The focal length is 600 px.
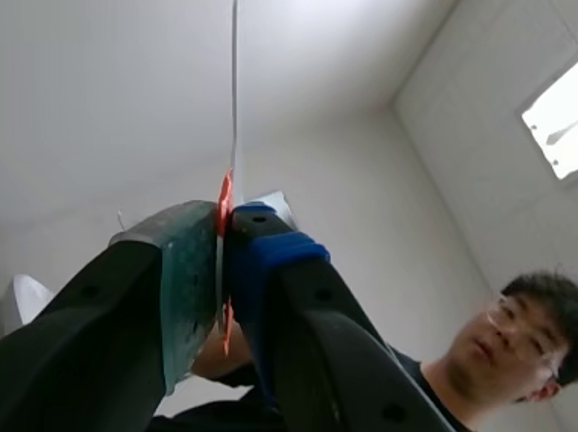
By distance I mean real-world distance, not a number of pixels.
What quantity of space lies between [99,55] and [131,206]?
3.225ft

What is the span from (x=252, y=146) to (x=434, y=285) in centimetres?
94.9

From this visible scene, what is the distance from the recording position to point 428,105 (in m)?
2.363

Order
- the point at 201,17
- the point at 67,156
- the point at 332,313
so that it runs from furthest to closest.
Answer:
the point at 67,156 > the point at 201,17 > the point at 332,313

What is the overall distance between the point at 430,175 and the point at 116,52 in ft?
4.902

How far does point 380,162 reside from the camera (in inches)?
101.03

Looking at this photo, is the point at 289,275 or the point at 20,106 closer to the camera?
the point at 289,275

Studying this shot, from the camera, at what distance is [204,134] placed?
216.1 cm

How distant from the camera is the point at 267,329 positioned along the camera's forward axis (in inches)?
4.07

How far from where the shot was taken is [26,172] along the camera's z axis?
1.897 m

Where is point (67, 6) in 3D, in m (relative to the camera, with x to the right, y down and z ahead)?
(-0.497, -0.470, 1.313)

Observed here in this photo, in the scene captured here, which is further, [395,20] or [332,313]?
[395,20]

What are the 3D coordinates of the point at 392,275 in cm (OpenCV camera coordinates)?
(42.5, 24.4, 246.7)

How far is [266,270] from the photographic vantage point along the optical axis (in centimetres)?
9.8

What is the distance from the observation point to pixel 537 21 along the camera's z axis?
1.719m

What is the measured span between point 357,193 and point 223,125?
0.684 metres

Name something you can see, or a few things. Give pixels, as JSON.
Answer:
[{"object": "thin upright strip", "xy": [234, 94]}, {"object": "person", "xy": [537, 341]}]

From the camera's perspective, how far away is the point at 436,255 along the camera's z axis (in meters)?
2.508
